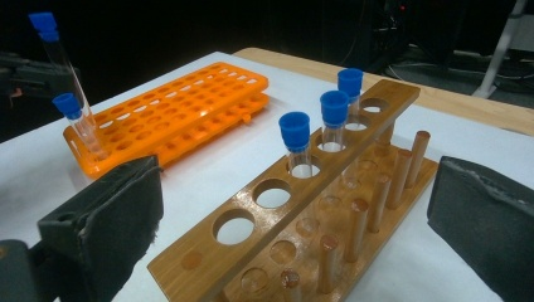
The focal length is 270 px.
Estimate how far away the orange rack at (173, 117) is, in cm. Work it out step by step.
Actual size ≈ 24.0 cm
Edges: (78, 163), (266, 78)
Apparent size = √((266 − 78)² + (163 − 78)²) = 206 px
Depth = focal length × actual size / apparent size = 270 × 24.0 / 206 = 31.5 cm
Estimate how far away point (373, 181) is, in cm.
25.1
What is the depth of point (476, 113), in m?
0.364
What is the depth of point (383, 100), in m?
0.225
